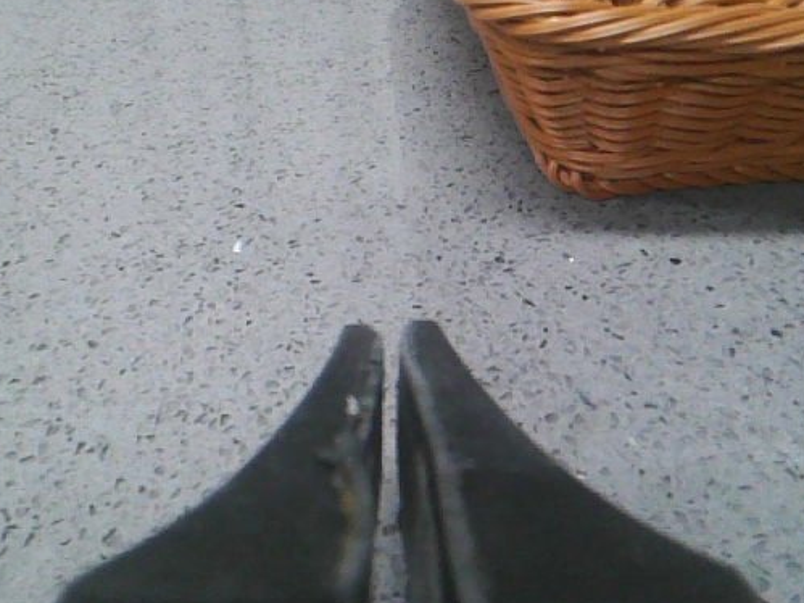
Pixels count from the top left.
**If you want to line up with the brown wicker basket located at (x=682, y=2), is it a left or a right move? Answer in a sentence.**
I'd say right.

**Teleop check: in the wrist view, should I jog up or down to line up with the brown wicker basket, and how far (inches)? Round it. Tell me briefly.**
2 in up in the wrist view.

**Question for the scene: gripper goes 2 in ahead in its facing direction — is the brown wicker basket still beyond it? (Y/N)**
Y

